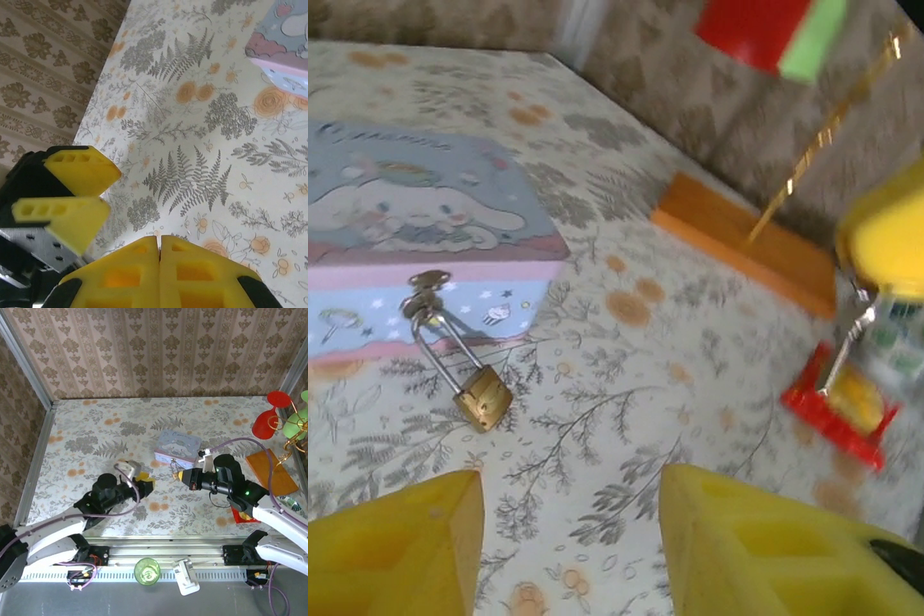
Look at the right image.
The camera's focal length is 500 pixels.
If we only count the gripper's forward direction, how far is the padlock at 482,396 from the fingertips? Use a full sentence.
The along-axis distance from the fingertips to the padlock at 482,396 works out to 15.4 centimeters.
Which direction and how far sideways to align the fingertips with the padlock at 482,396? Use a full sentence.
The lateral shift required before the jaws line up with the padlock at 482,396 is 4.6 centimeters to the left.
